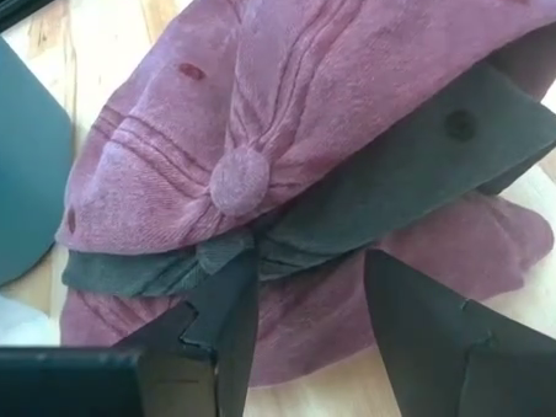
Operator: how far r the fingers from the fabric at column 383, row 188
[1] 13 mm [2] 28 mm
Robot: [2] 28 mm
